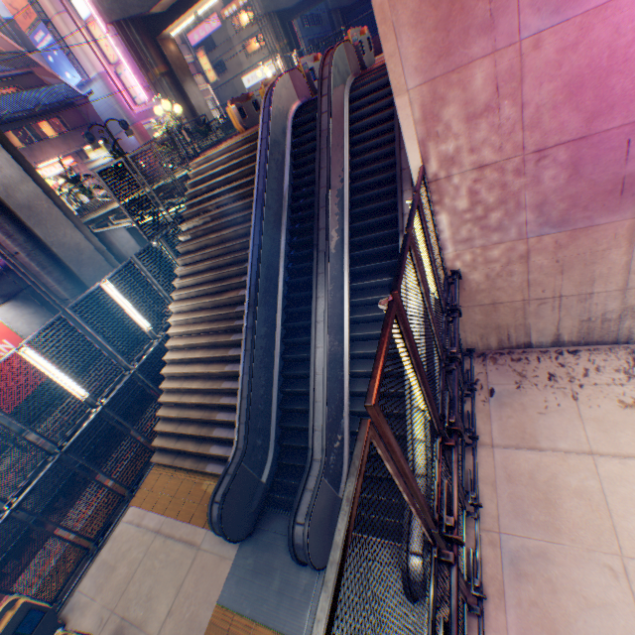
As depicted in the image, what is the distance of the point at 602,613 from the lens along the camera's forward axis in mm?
4211

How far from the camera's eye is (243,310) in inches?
352

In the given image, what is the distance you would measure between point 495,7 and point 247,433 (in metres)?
8.19

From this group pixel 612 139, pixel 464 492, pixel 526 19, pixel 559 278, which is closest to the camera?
pixel 526 19

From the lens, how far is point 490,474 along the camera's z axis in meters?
5.92

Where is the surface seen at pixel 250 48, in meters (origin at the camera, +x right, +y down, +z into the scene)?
(-9.83, -39.56, 46.62)

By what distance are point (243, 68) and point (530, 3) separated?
5735 centimetres

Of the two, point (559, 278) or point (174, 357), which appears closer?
point (559, 278)

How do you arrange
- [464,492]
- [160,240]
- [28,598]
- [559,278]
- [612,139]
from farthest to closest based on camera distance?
[160,240], [28,598], [559,278], [464,492], [612,139]

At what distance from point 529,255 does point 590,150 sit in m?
1.87

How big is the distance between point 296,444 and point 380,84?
9.84 m

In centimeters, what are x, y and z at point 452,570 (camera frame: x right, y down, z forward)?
(138, 257, 323)

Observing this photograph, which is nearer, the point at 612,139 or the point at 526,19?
the point at 526,19

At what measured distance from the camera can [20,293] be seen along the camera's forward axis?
14820mm

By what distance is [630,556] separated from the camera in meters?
4.49

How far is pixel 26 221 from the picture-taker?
43.0 feet

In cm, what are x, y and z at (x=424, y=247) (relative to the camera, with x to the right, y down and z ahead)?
(174, -114, 518)

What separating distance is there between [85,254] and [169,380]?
9271mm

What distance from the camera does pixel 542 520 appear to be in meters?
5.15

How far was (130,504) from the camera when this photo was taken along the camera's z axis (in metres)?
8.88

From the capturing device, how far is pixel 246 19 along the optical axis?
146ft

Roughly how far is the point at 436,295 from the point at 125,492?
403 inches

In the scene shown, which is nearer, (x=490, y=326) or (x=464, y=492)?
(x=464, y=492)
